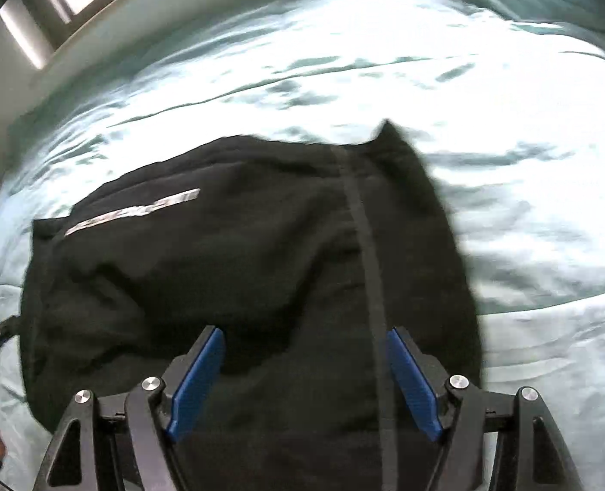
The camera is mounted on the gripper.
[request] From the camera, how far is the lettering near (x=136, y=212)?
[reply] 0.174 m
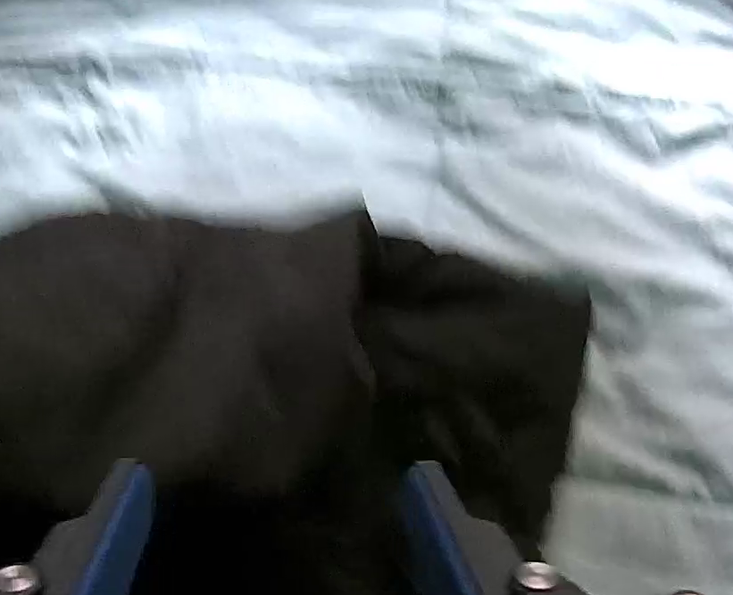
[request] From the camera, how far is the spot at (x=662, y=35)?
[reply] 0.475 m
